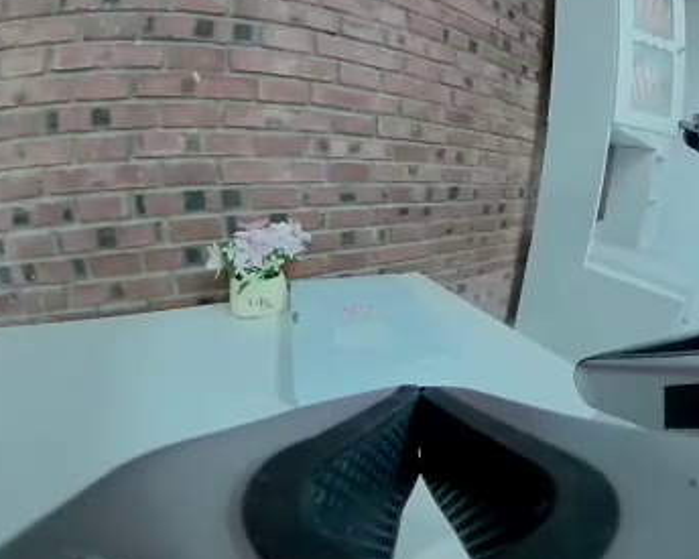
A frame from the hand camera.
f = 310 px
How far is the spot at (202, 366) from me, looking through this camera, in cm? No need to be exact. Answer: 50 cm.
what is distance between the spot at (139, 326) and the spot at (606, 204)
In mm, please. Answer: 1968 mm.
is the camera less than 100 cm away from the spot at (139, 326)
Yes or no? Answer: Yes.
